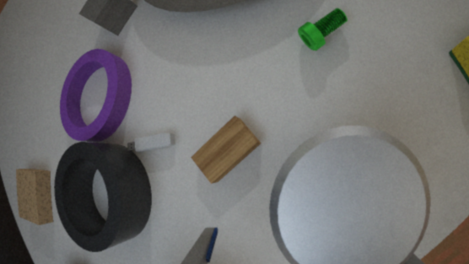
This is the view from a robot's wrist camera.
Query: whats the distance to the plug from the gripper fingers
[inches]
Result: 6.0 inches.
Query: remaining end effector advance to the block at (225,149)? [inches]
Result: 2.0 inches.
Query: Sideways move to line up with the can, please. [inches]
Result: Right by 0.4 inches.
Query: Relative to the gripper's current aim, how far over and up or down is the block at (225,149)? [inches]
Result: Left by 2.1 inches, up by 1.7 inches.
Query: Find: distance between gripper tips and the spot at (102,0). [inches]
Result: 11.9 inches.
